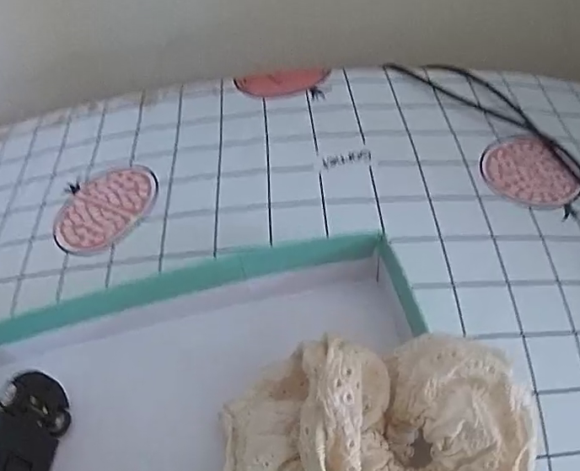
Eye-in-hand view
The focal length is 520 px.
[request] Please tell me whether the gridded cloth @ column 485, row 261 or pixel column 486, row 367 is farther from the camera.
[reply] For the gridded cloth @ column 485, row 261 versus pixel column 486, row 367, the deeper object is the gridded cloth @ column 485, row 261.
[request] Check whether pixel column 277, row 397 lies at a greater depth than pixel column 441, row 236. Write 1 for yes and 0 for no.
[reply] 0
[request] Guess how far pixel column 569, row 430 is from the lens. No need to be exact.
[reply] As far as I can tell, pixel column 569, row 430 is 8 inches from the camera.
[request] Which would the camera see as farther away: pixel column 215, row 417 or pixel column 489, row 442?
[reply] Comparing pixel column 215, row 417 with pixel column 489, row 442, the object at greater depth is pixel column 215, row 417.
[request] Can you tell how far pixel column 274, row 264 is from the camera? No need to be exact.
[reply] As far as I can tell, pixel column 274, row 264 is 9 inches from the camera.
